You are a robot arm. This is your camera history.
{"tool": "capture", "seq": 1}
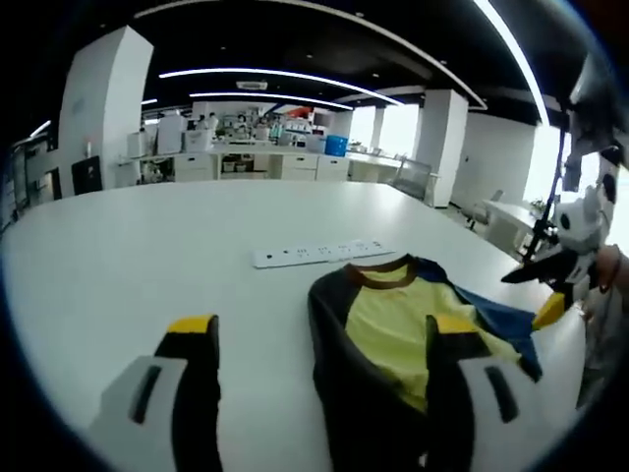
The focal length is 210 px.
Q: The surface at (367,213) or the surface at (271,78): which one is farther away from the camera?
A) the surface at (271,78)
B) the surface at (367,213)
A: A) the surface at (271,78)
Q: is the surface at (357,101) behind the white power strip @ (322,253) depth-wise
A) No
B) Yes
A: B) Yes
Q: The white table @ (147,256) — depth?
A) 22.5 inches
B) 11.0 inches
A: B) 11.0 inches
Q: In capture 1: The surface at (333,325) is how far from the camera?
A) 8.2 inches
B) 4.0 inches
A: A) 8.2 inches
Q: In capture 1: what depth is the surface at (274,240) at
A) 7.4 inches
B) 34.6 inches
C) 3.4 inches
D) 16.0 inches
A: D) 16.0 inches
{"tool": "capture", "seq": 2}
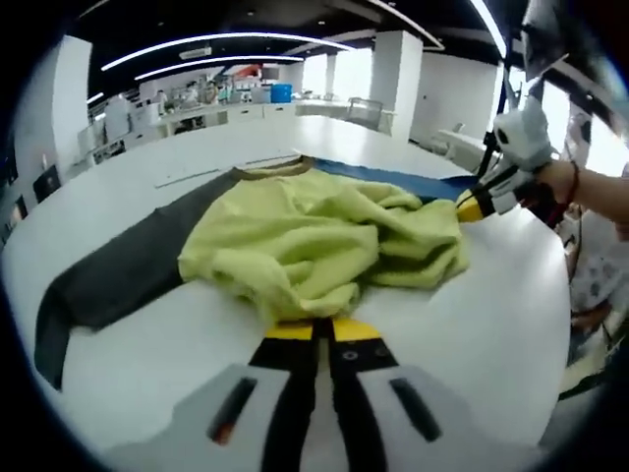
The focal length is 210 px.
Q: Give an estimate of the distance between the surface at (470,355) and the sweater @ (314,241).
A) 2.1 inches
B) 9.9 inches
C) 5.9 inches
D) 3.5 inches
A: C) 5.9 inches
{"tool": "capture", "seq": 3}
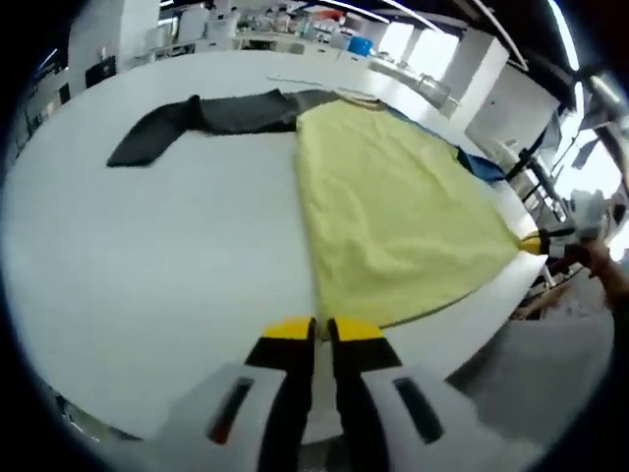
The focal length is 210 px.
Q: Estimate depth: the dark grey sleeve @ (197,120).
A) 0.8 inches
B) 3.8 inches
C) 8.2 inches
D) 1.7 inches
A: C) 8.2 inches
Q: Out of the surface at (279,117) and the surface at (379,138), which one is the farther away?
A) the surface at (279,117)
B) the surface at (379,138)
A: B) the surface at (379,138)
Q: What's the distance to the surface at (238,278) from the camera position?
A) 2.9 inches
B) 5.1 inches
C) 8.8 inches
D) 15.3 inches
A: B) 5.1 inches
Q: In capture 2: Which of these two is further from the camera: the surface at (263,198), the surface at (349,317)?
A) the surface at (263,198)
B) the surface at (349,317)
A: A) the surface at (263,198)
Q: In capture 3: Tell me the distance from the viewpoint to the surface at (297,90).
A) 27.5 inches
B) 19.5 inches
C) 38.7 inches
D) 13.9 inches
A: D) 13.9 inches
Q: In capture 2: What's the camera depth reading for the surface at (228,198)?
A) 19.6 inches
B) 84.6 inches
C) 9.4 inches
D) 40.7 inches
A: C) 9.4 inches
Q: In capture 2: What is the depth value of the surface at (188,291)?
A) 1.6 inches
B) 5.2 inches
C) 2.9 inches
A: B) 5.2 inches
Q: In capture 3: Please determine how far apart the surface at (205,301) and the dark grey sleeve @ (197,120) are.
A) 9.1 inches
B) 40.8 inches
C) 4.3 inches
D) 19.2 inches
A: A) 9.1 inches
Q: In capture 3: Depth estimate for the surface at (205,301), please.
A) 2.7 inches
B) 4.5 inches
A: B) 4.5 inches
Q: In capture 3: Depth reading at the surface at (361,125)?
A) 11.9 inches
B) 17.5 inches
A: A) 11.9 inches
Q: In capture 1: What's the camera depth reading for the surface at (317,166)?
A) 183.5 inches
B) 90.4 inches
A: B) 90.4 inches
